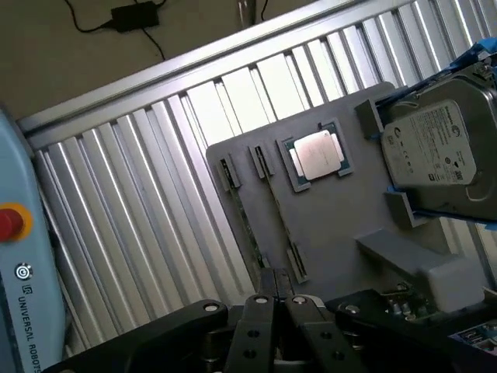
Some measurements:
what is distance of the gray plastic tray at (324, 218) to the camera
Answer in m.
0.319 metres.
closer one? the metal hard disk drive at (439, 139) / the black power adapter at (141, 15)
The metal hard disk drive.
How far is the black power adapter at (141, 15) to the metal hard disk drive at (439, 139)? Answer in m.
1.272 metres.
